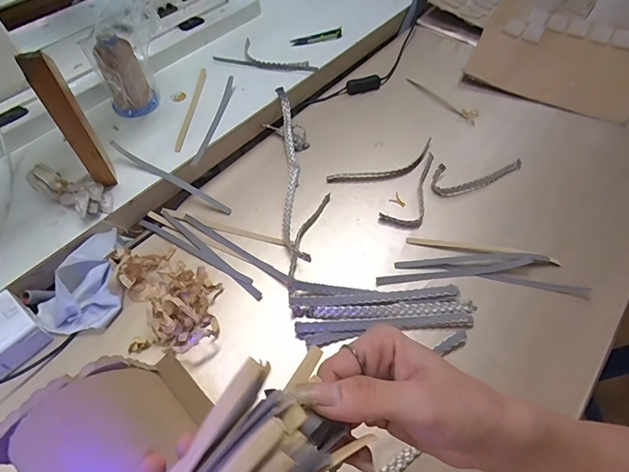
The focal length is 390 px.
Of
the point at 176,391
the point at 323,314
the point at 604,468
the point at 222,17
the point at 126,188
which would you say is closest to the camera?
the point at 604,468

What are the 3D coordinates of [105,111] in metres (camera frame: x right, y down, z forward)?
(-0.325, -0.194, 0.606)

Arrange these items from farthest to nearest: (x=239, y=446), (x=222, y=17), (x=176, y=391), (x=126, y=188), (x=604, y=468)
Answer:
(x=222, y=17) → (x=126, y=188) → (x=176, y=391) → (x=604, y=468) → (x=239, y=446)

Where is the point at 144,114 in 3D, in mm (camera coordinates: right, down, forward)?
(-270, -193, 619)

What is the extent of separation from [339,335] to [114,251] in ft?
0.961

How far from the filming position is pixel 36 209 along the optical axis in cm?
50.3

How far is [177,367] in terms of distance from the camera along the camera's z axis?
0.414m

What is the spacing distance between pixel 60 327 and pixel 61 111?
24.1cm

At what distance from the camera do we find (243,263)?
0.492m

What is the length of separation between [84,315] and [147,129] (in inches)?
11.55

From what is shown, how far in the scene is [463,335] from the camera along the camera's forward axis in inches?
16.90

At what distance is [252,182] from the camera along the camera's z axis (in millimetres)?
568

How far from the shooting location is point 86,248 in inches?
18.53

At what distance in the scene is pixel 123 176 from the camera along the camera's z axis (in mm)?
537

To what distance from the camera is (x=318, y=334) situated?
16.95 inches

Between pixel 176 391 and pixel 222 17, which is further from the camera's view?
pixel 222 17

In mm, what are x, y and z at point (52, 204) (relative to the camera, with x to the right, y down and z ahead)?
(-341, -42, 506)

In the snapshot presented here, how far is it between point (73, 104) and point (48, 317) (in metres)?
0.246

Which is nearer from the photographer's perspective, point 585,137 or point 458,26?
point 585,137

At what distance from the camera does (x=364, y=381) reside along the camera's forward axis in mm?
191

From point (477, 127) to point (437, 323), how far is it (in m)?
0.353

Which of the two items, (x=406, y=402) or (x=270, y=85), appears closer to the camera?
(x=406, y=402)

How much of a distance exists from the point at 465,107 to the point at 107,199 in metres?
0.561
